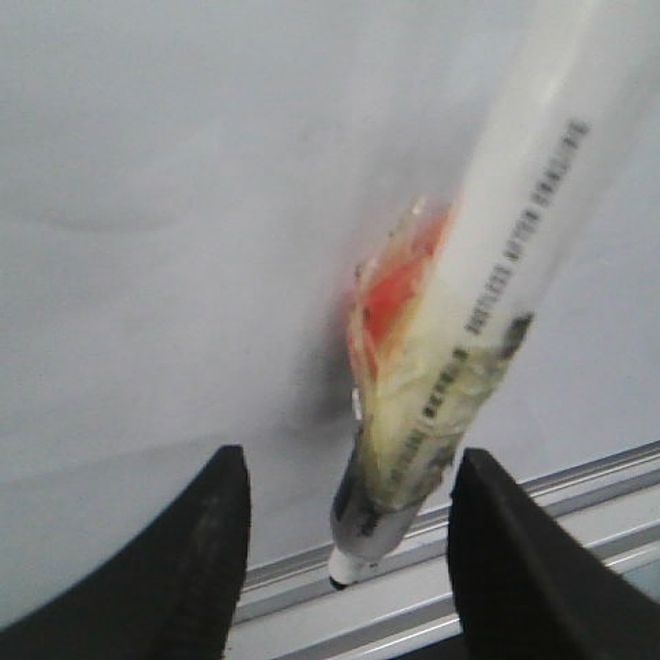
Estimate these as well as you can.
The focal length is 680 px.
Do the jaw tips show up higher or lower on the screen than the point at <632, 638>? higher
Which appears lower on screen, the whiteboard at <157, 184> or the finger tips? the finger tips
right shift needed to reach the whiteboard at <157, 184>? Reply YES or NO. NO
